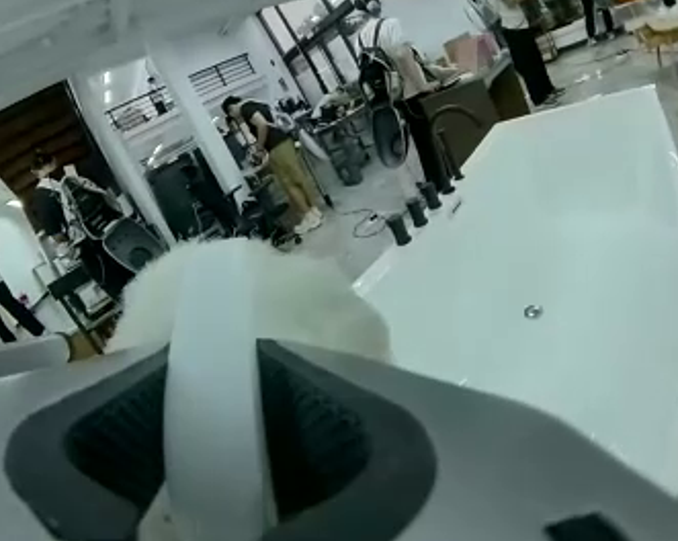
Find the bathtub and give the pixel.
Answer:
(576, 263)

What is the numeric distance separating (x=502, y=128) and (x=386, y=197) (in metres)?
1.544

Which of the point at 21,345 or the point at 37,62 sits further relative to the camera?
the point at 37,62

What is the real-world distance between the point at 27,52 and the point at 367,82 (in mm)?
2959

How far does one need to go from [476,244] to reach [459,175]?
24.6 centimetres

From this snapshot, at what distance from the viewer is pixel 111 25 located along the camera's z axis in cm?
173.5

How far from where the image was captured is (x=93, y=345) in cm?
217.5

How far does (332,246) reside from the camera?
2470mm

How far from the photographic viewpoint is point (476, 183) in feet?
3.657

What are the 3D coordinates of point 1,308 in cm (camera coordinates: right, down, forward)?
(-300.1, 59.6, 185.6)

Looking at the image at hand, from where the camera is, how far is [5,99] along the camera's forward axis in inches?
55.46

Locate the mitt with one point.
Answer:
(218, 339)

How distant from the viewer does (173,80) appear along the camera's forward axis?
2327 millimetres

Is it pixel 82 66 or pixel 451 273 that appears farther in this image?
pixel 82 66

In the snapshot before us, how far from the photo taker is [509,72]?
1939 mm

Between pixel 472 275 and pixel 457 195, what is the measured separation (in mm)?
262

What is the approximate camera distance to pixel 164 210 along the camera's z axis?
9.423ft

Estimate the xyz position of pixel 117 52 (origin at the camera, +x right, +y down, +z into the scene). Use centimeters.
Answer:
(-200.7, -203.4, 193.9)

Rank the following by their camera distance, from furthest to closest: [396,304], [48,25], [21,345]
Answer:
[48,25], [396,304], [21,345]
